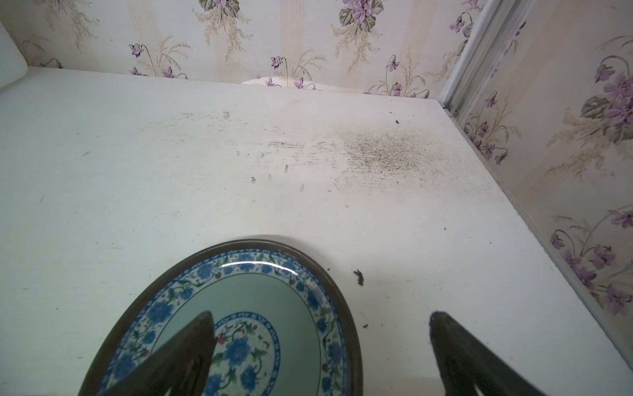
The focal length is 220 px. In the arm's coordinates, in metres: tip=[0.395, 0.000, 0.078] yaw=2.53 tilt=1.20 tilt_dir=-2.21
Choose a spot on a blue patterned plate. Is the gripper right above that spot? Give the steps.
Blue patterned plate: pixel (286, 348)
Where the gripper would land: (310, 353)
Error right in the image ≈ -0.015 m
Error up in the image ≈ 0.003 m
Image right, in the arm's axes = (cos(yaw), sin(yaw)) = (cos(2.53), sin(2.53)) = (-0.819, 0.574)
Image up, in the arm's axes = (-sin(yaw), cos(yaw)) = (-0.574, -0.819)
Move = error right · image right + error up · image up = -0.015 · (-0.819, 0.574) + 0.003 · (-0.574, -0.819) = (0.011, -0.011) m
Target = tip + move = (0.395, 0.000) + (0.011, -0.011) = (0.406, -0.011) m
Distance to move = √(0.011² + (-0.011)²) = 0.016 m
Lined up (within 0.02 m)? 0.016 < 0.02, so yes
